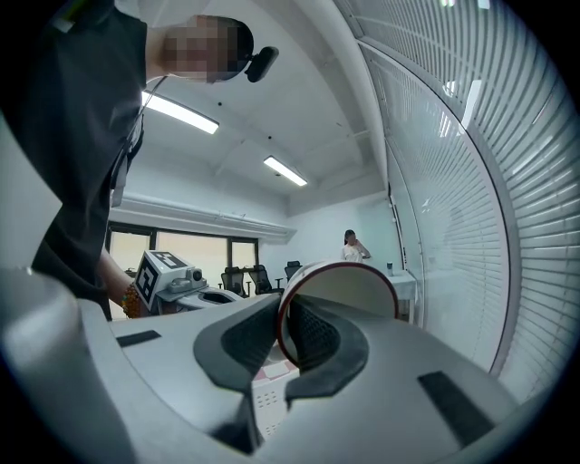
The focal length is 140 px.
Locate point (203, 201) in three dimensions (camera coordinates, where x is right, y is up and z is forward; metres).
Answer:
(-1.839, 0.585, 2.706)

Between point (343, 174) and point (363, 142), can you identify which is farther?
point (343, 174)

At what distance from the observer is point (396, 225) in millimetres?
2733

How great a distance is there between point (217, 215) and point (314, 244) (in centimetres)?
275.2

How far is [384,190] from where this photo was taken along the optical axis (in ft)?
9.826

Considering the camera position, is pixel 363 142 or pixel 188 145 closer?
pixel 188 145

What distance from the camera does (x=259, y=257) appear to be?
3.914 meters

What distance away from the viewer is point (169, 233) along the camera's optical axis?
2342 mm

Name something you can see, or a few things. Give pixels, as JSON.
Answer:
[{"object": "cup", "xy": [341, 290]}]

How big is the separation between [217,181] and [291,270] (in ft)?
9.599

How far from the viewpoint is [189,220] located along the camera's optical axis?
97.26 inches

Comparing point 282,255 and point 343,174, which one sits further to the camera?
point 282,255

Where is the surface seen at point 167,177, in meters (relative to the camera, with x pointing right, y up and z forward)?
(-2.385, 1.016, 2.110)

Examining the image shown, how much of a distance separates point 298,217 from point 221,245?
100.17 inches

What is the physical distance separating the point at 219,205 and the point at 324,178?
317.4 centimetres

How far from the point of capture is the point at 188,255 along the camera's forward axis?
8.521 ft

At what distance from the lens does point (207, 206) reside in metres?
2.758

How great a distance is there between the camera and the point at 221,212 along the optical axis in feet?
8.185
